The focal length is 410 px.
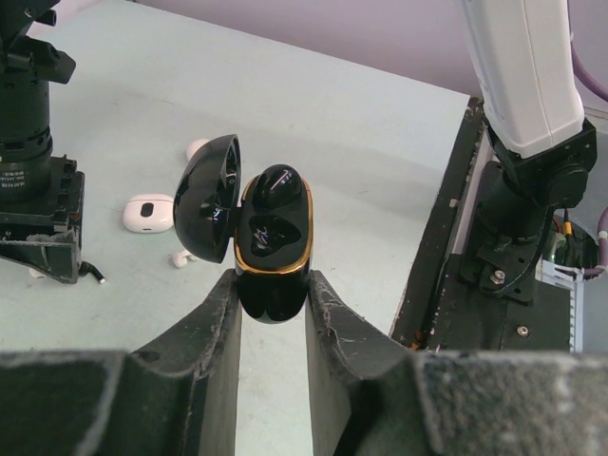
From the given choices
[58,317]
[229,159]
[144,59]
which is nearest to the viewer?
[229,159]

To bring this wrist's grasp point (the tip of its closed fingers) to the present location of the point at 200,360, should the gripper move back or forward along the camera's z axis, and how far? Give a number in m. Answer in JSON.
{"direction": "back", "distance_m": 0.079}

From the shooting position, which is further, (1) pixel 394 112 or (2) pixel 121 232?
(1) pixel 394 112

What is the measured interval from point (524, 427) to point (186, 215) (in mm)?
91

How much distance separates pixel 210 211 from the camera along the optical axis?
108mm

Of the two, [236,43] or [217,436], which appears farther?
[236,43]

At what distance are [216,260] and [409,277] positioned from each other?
0.342m

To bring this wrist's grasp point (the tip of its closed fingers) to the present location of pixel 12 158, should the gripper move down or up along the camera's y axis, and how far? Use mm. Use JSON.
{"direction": "up", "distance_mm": 65}

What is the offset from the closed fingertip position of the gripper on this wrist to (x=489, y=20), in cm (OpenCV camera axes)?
(12.4, -14.6, 10.6)

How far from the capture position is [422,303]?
403 millimetres

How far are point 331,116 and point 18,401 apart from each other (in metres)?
0.581

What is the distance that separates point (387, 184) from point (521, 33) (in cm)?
25.1

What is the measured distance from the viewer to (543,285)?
1.360 ft

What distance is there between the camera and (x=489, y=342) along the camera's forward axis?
0.374 m

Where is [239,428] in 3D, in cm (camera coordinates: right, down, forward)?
(-5.0, 15.5, 31.1)

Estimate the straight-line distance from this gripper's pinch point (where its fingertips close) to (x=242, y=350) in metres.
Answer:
0.224

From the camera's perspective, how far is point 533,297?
40.4 cm

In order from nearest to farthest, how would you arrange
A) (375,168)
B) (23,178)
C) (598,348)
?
(23,178) → (598,348) → (375,168)

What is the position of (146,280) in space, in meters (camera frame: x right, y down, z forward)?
(-0.152, 0.051, 0.387)

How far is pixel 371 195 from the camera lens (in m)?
0.487

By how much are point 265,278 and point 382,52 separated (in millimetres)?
689

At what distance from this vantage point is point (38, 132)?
27.0 centimetres

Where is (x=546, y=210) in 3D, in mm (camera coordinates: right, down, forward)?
(230, -17, 398)

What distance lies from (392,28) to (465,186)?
12.72 inches

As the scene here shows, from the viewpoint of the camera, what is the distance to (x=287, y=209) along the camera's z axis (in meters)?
0.127

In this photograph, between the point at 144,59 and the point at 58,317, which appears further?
the point at 144,59

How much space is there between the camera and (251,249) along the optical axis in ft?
0.377
